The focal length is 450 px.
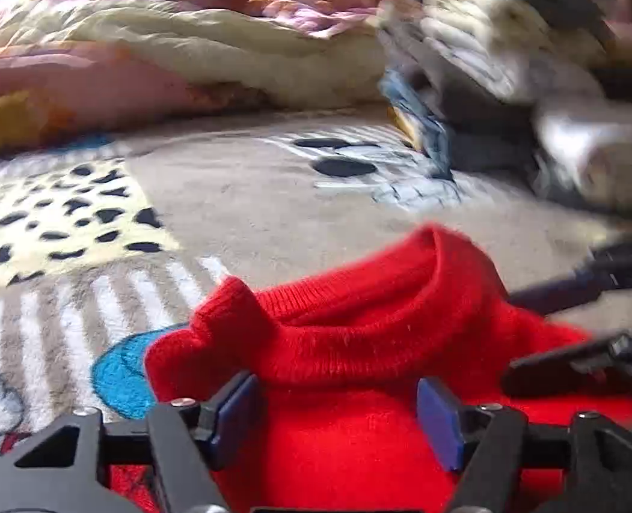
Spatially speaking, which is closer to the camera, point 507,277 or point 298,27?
point 507,277

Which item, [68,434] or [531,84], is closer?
[68,434]

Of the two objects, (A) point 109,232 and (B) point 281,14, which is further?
(B) point 281,14

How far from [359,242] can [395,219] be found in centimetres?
5.3

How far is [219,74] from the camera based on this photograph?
63.6 cm

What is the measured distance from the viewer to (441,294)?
0.189 meters

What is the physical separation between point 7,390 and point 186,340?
9.8 centimetres

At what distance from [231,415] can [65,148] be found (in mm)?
556

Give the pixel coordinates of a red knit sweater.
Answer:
(349, 334)

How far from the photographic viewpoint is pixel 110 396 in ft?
0.542

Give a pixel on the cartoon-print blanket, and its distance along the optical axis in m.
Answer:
(229,196), 0.370 m

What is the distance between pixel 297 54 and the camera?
0.683 m

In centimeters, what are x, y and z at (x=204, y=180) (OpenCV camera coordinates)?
(-10.4, -7.1, 40.6)

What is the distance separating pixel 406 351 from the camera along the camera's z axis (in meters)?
0.168

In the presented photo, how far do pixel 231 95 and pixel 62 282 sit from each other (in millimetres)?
500

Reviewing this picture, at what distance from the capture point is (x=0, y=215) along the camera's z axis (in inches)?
12.84

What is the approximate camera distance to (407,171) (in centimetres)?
45.2

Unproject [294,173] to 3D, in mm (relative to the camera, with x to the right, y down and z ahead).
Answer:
(-21, -80, 427)

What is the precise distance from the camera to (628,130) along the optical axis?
1.152 ft
